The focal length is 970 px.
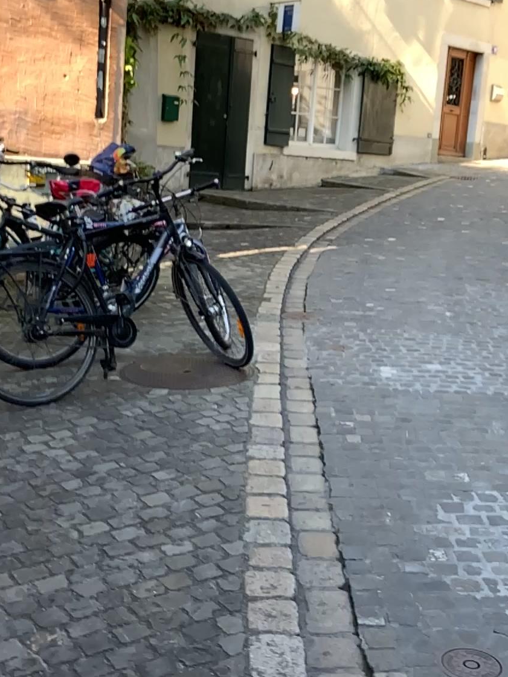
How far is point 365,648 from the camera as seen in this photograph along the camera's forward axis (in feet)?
8.79

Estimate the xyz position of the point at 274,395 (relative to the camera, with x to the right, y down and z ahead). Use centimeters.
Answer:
(10, 28, 486)

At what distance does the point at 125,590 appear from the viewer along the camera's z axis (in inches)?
114

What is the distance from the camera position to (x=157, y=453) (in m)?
4.02

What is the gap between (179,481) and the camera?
3.74m

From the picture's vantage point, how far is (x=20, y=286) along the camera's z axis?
15.8ft

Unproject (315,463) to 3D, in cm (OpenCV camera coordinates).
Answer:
(25, 51, 403)

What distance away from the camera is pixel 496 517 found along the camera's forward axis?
141 inches

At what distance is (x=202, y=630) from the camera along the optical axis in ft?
8.78

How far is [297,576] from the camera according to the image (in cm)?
306

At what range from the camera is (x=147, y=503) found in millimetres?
3527
